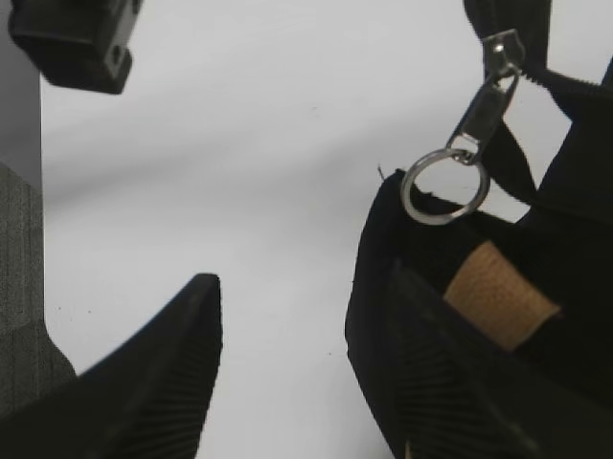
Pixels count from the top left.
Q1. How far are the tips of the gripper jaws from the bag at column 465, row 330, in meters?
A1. 0.044 meters

